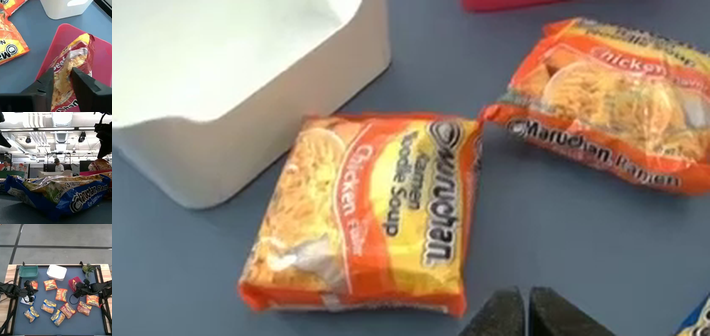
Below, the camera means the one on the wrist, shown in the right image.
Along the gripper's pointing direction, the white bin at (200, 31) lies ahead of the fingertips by 30.7 centimetres.
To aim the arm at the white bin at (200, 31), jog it 20.5 centimetres left and 4.6 centimetres up.
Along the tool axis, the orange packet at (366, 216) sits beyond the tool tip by 15.8 centimetres.
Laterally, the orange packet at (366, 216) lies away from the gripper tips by 6.4 centimetres left.
